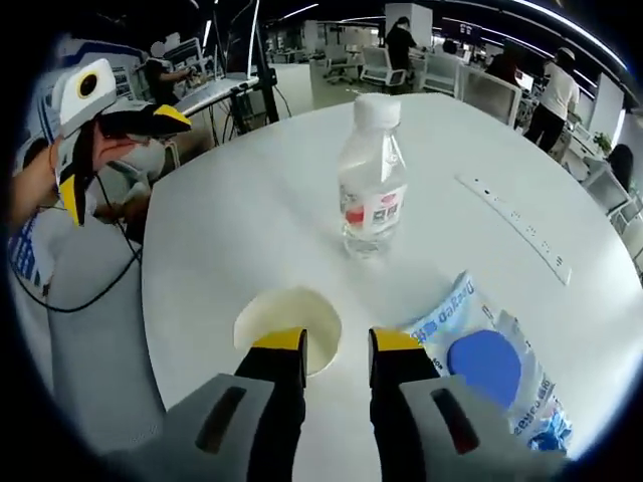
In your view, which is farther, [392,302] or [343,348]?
[392,302]

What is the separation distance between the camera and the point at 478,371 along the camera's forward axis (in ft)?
0.447

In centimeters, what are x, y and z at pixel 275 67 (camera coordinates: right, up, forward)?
(-57.9, 165.3, 156.8)

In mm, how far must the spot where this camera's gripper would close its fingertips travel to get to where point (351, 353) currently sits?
80

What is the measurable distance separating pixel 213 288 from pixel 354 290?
0.566ft

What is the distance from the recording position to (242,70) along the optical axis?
0.373 meters

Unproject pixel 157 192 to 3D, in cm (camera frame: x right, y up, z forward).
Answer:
(-43.6, 10.2, 37.9)

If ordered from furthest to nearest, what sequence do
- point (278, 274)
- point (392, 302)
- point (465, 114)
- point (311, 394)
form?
point (465, 114) > point (278, 274) > point (392, 302) > point (311, 394)

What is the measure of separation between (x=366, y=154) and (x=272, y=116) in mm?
625

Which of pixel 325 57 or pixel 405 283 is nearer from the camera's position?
pixel 405 283

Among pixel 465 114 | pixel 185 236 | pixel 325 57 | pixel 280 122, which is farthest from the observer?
pixel 325 57

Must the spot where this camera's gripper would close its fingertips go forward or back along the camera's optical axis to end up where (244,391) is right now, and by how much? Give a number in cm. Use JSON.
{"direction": "back", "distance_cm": 7.6}

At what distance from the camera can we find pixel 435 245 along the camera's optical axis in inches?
9.78

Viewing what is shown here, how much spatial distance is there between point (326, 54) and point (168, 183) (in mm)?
4764

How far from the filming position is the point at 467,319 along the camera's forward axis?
0.176 metres

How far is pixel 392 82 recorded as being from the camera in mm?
2270

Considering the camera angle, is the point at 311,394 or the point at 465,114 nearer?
the point at 311,394

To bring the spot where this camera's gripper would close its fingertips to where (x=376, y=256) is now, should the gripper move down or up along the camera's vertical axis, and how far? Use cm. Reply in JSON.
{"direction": "up", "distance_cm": 2.9}

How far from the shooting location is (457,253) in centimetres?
23.8

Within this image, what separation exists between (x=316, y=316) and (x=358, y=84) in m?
4.303

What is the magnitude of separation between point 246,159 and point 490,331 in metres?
0.506

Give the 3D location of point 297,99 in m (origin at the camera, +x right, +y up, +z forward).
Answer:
(-0.336, 1.245, 1.667)

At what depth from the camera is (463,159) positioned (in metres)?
0.372

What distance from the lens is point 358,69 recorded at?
10.439 feet

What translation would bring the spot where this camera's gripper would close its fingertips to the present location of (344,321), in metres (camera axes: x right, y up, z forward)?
(-0.001, -0.034, 0.073)

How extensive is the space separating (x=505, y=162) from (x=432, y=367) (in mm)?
548

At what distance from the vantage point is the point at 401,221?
0.905ft
